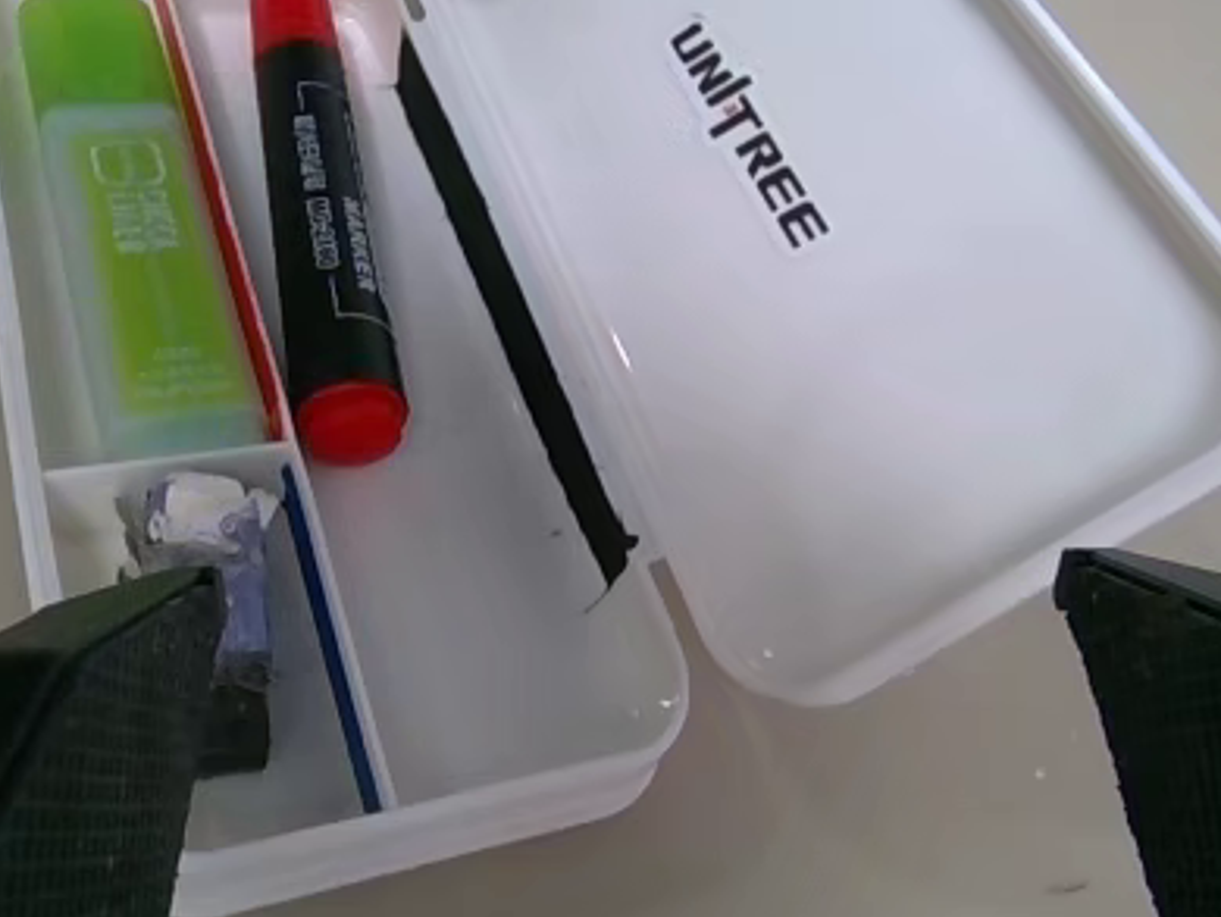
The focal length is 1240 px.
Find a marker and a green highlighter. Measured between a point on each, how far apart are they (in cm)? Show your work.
Marker: pixel (345, 386), depth ≈ 19.4 cm
Green highlighter: pixel (164, 355), depth ≈ 19.2 cm
Offset in the image plane ≈ 2.9 cm
Depth offset = 19.4 − 19.2 = 0.2 cm
Straight-line distance = √(offset in the image plane² + depth offset²) = √(2.9² + 0.2²) = 2.9 cm
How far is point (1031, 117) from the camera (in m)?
0.168
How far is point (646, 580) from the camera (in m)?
0.196
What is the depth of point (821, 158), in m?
0.190
